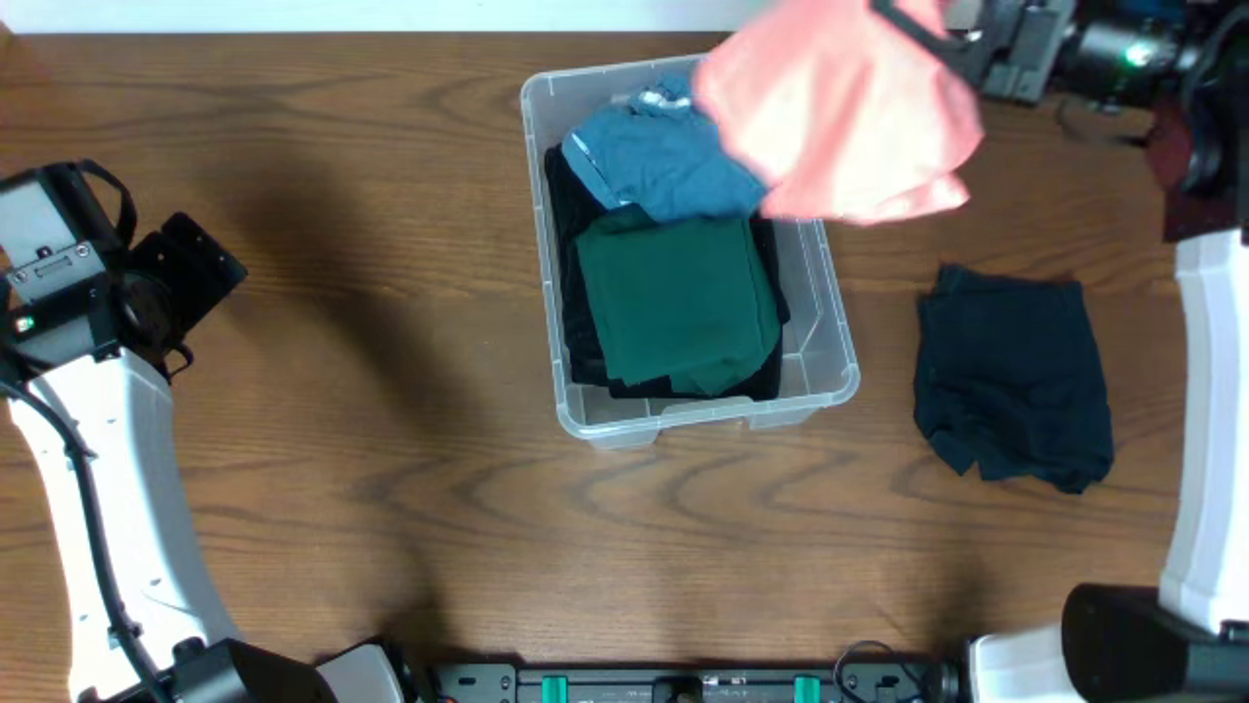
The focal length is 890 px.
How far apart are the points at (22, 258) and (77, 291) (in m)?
0.064
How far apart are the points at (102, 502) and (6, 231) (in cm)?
19.7
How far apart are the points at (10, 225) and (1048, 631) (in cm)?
67.4
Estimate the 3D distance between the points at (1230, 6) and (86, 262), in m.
0.621
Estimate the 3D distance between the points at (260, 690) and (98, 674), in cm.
6.9
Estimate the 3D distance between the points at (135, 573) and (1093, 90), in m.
0.532
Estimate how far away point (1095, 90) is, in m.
0.465
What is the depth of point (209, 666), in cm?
38.7
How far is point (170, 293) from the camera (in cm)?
62.8
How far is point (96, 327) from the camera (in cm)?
47.4
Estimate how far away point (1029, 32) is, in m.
0.475
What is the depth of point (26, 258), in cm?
51.9
